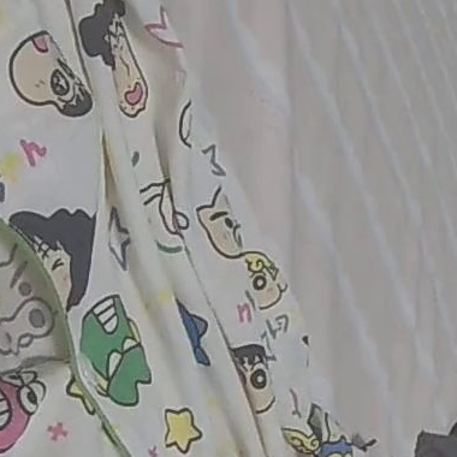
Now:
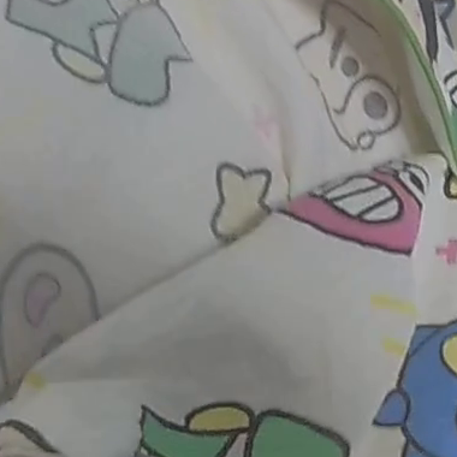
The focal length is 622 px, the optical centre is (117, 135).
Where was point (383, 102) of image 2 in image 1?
[42, 316]
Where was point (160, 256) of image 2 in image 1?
out of view
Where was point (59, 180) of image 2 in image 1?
out of view
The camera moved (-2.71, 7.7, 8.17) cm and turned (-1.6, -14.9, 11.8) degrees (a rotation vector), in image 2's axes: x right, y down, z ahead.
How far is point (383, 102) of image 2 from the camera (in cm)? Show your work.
Match in image 1: (42, 316)
Lens distortion: too large to triangulate
Depth by eye ~ 17.0 cm
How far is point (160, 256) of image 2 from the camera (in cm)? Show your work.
Match in image 1: out of view, so can't triangulate
Depth by eye ~ 12.8 cm
